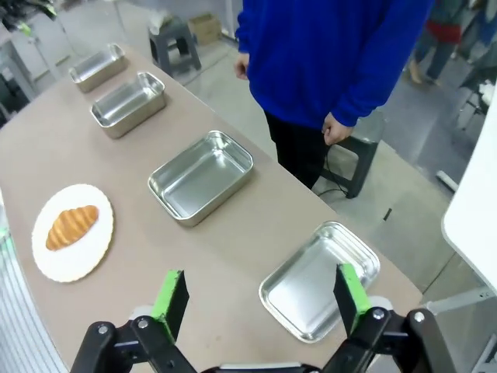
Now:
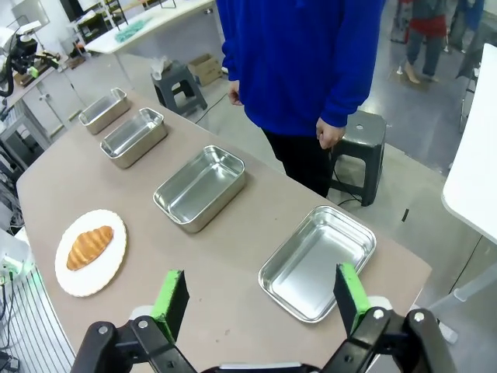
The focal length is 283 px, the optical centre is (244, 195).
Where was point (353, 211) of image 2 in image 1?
[336, 202]
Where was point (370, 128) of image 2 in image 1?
[368, 123]
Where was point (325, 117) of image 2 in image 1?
[336, 114]
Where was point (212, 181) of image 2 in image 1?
[212, 169]
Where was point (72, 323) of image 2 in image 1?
[51, 309]
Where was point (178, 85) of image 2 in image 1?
[174, 41]
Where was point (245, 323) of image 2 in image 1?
[239, 332]
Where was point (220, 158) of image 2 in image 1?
[223, 144]
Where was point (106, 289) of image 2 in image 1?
[89, 277]
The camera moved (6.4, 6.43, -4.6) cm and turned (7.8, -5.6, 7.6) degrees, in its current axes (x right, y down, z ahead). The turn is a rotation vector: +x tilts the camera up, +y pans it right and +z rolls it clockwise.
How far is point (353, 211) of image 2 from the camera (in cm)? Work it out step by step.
In image 1: (336, 202)
Lens distortion: too large to triangulate
Depth by eye ≈ 142.5 cm
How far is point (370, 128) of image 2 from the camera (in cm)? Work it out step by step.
In image 1: (368, 123)
Lens distortion: too large to triangulate
Depth by eye ≈ 117.8 cm
